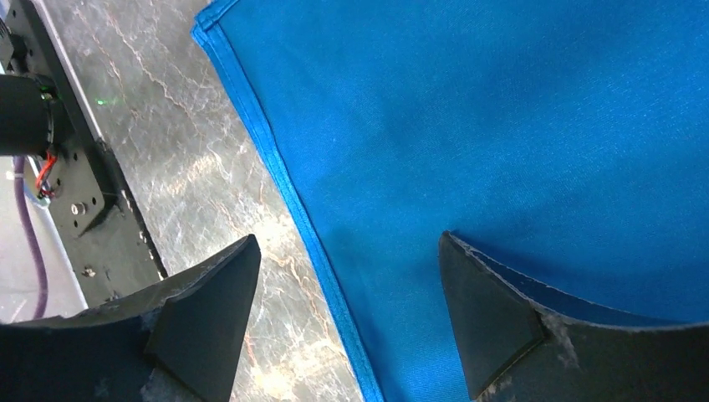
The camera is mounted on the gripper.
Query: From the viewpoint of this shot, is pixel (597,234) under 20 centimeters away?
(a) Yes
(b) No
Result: a
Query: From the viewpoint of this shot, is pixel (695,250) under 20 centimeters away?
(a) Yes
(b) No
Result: a
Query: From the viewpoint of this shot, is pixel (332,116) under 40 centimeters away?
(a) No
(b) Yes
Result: b
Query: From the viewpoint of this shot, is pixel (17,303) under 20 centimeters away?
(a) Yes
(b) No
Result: b
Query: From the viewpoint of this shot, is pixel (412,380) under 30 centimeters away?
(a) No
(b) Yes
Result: b
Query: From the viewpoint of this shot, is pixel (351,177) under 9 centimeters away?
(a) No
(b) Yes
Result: a
